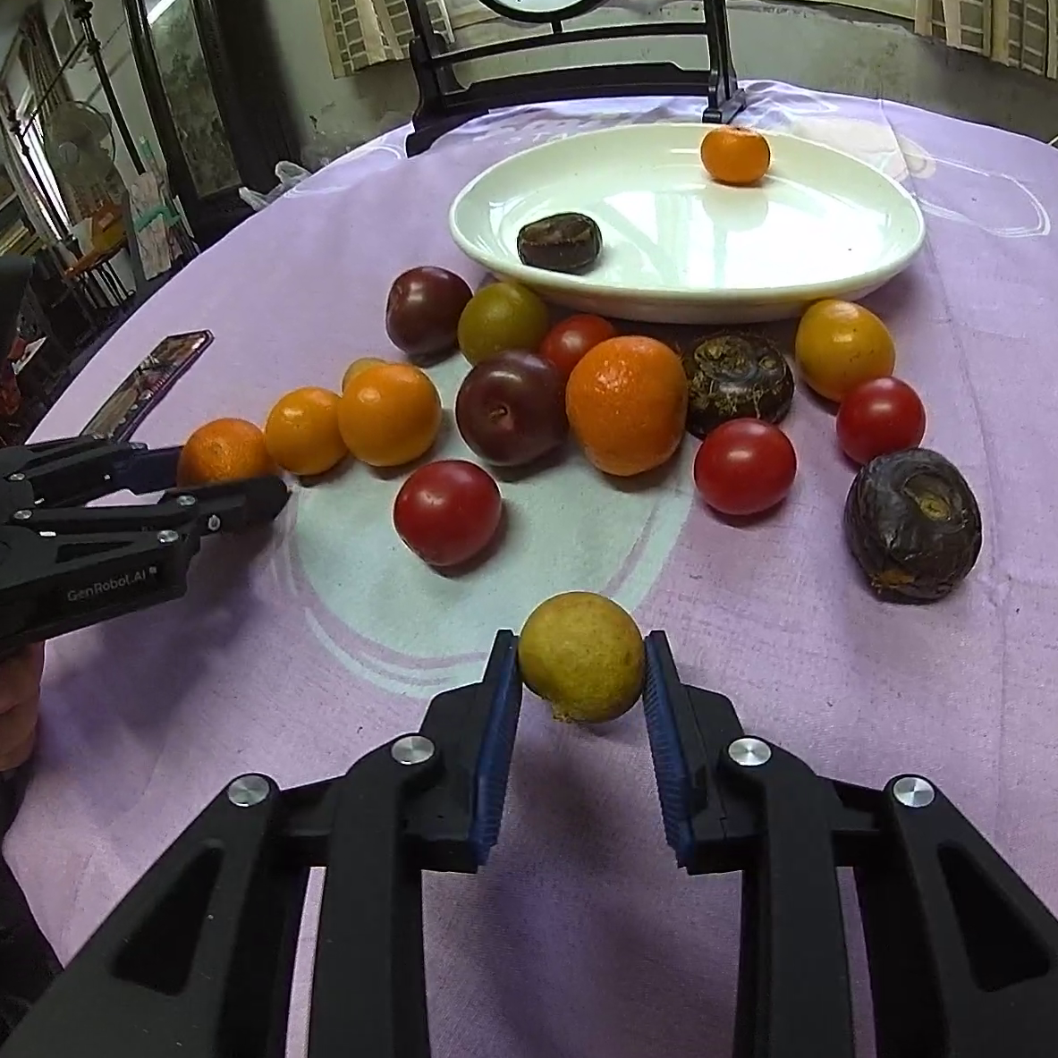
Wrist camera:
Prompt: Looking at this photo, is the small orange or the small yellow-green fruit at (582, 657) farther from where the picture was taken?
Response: small orange

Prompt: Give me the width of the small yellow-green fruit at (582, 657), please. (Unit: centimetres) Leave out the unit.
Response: 2.6

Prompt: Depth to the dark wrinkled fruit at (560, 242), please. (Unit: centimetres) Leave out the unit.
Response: 23.4

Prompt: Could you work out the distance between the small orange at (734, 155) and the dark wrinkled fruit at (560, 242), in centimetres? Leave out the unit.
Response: 15.5

